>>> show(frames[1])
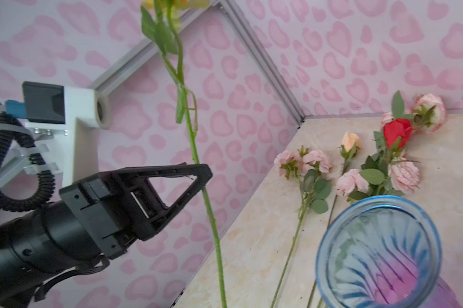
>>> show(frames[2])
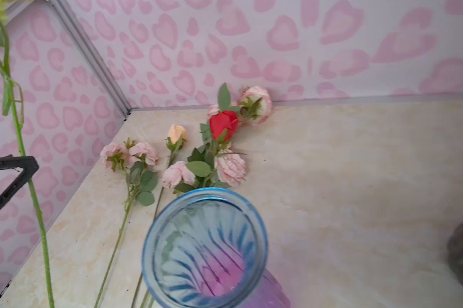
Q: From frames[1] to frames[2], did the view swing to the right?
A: yes
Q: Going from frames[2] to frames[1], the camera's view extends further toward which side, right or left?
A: left
